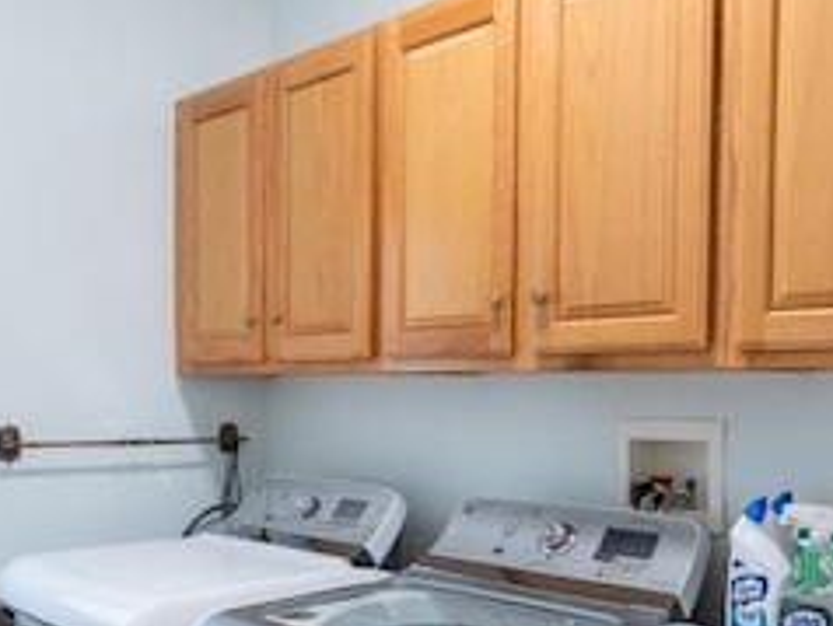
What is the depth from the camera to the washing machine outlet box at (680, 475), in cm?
185.3
